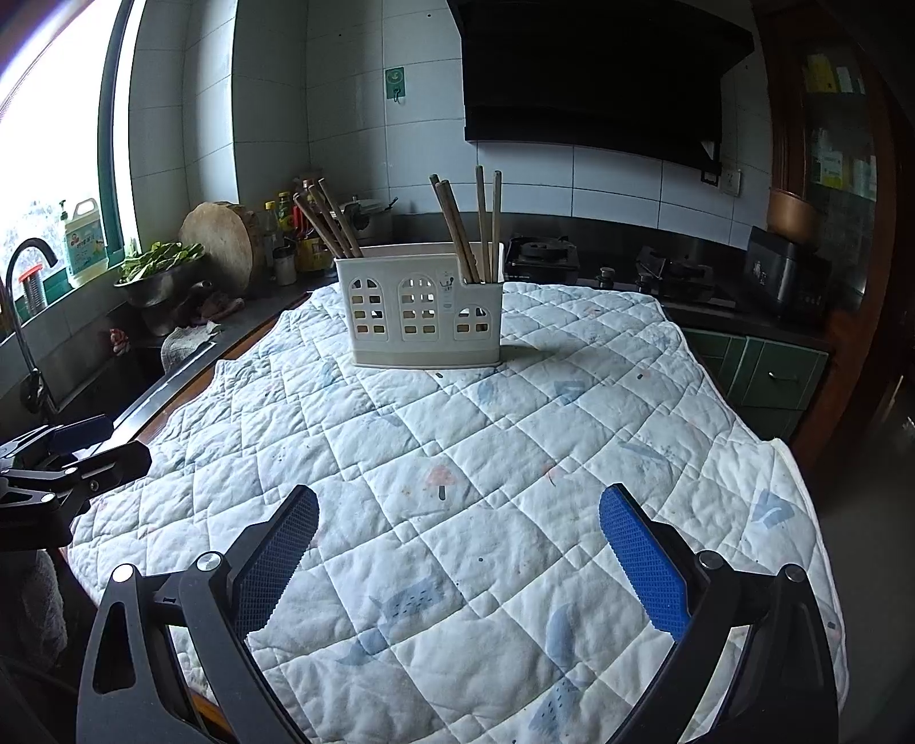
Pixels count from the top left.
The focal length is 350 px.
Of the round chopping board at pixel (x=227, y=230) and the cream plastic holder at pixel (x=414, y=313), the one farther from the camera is the round chopping board.
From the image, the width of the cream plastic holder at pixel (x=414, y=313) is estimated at 18.4 cm.
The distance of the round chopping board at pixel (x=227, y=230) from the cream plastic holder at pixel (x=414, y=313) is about 68.9 cm.
